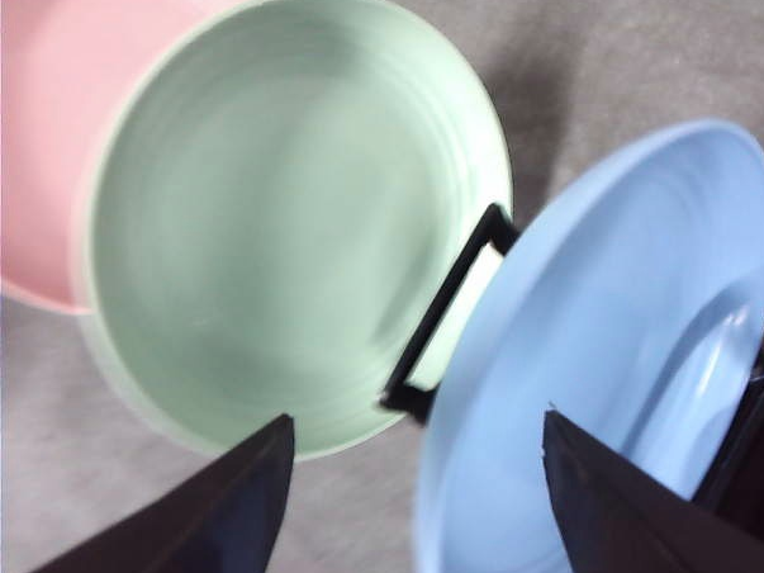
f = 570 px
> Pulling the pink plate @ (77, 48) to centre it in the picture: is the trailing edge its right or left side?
left
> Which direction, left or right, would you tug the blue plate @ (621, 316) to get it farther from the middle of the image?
right
